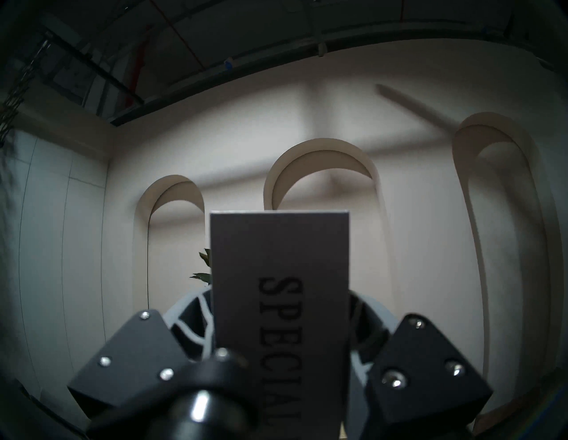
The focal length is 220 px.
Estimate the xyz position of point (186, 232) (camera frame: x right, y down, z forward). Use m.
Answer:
(-0.845, 0.113, 1.887)

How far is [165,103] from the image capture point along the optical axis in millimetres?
2085

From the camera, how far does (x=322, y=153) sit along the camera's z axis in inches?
66.34

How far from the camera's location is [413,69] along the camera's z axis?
4.643 ft

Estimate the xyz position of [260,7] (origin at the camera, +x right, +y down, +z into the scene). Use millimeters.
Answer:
(-292, -2995, 2545)

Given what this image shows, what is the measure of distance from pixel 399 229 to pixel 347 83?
3.758 ft

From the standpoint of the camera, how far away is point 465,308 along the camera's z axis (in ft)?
3.531

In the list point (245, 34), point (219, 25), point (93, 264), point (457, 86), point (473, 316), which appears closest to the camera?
point (473, 316)

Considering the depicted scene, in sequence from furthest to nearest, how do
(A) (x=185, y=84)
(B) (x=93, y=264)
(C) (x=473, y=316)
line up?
(A) (x=185, y=84), (B) (x=93, y=264), (C) (x=473, y=316)

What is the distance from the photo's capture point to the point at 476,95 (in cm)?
125.0

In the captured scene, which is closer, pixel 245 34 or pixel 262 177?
pixel 262 177

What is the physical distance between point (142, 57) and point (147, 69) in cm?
23.6

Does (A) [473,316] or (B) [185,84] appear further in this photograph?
(B) [185,84]

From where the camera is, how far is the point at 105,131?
2005 mm

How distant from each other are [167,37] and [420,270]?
4.310 metres

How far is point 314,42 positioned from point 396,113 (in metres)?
0.931

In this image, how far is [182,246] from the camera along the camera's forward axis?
1.871 metres

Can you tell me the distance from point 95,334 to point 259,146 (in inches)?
87.90

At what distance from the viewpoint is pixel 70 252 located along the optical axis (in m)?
1.561

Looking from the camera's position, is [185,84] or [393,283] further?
[185,84]

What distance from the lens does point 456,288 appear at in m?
1.117

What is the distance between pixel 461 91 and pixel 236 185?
1.820 meters

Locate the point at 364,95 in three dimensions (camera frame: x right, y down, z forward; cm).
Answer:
(61.3, -91.3, 148.2)
